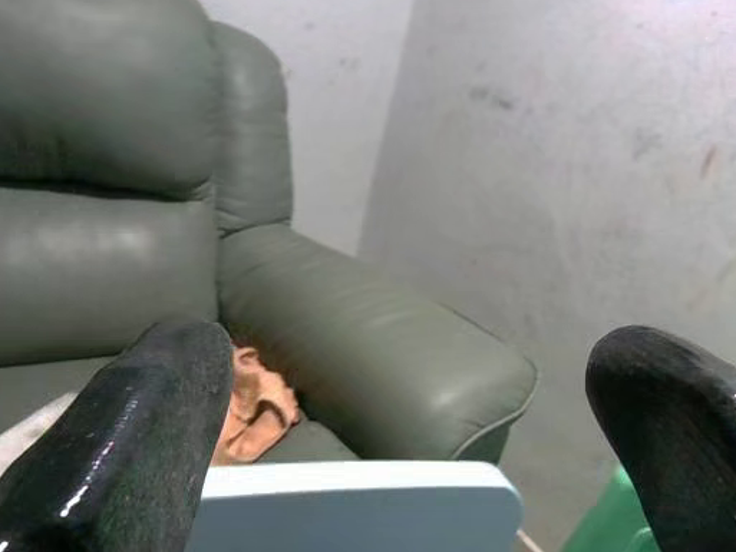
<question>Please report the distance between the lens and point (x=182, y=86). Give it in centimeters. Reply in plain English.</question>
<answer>Estimated at 88.2 cm.</answer>
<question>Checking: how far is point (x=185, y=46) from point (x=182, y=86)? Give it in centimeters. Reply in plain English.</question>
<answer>About 6.5 cm, straight-line.</answer>
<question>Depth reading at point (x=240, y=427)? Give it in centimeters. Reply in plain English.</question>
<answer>74.4 cm, roughly.</answer>
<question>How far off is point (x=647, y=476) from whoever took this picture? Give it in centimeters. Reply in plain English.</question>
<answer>The depth is 8.5 cm.</answer>
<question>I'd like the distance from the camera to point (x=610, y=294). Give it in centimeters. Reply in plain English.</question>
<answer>96.9 cm or so.</answer>
